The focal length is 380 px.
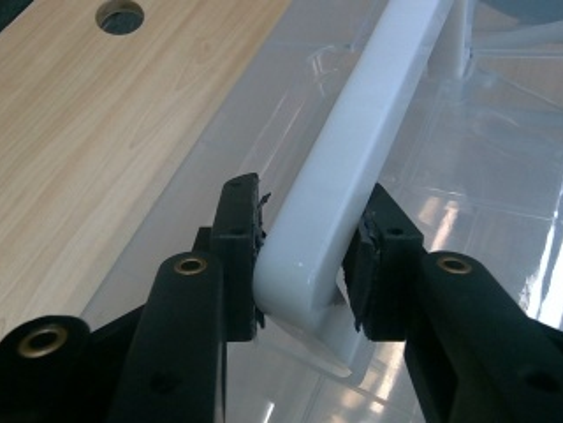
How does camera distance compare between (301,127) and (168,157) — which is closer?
(168,157)

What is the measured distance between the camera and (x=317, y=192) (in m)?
0.094

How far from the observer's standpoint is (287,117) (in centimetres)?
37.9

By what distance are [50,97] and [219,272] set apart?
36.9cm

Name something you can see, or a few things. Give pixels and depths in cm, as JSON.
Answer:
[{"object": "handle", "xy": [356, 150], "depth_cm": 9.8}]

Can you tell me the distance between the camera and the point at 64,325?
6.1 centimetres

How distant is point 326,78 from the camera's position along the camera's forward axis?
40.0 centimetres

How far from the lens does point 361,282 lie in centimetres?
8.8

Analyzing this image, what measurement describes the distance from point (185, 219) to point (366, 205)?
0.846ft

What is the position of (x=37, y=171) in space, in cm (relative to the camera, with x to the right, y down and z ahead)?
(-21.5, -3.5, 32.9)

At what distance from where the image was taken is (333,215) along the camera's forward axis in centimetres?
9.0

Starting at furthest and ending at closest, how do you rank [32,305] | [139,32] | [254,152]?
1. [139,32]
2. [254,152]
3. [32,305]

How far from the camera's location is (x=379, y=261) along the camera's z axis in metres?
0.082

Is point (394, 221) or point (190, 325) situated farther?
point (394, 221)

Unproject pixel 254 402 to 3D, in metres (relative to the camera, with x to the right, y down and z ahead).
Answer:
(-0.021, 0.146, 0.290)

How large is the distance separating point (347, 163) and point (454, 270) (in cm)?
3.6

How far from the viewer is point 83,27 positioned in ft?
1.263

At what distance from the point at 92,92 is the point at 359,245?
0.360m
